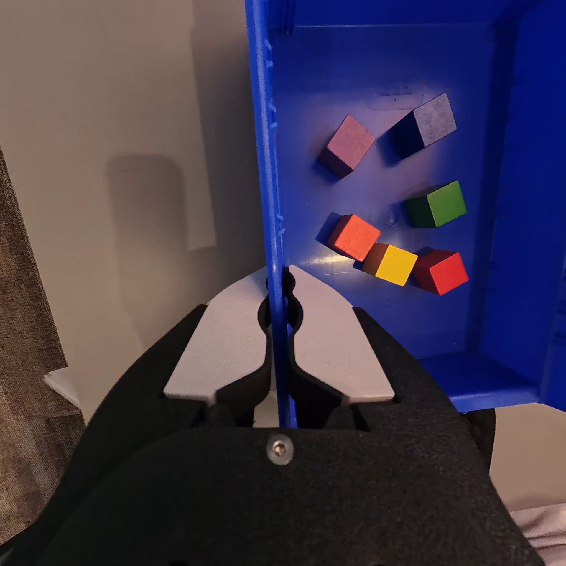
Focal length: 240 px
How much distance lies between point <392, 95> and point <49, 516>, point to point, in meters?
0.254 meters
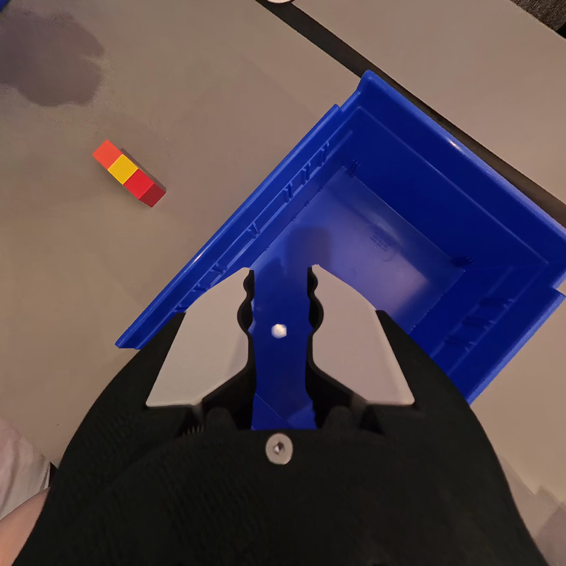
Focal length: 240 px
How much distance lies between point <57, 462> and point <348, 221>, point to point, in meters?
0.436 meters
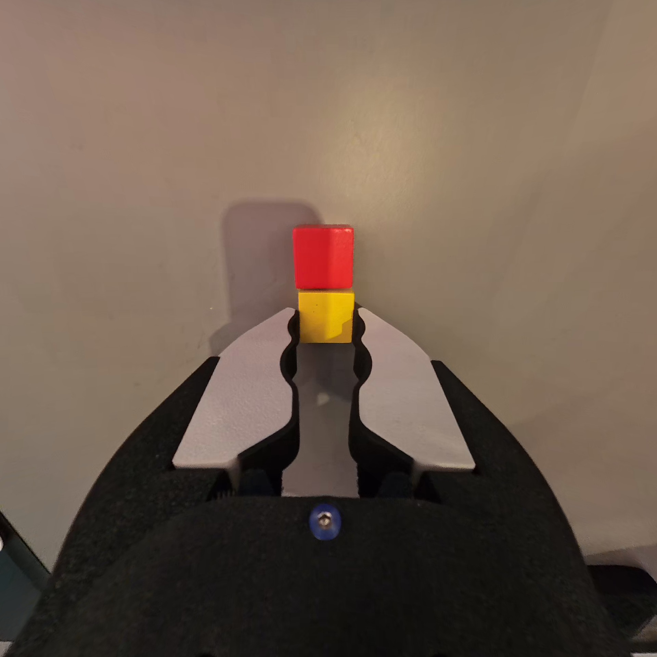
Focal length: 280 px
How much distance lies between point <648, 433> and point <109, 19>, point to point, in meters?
0.369 meters
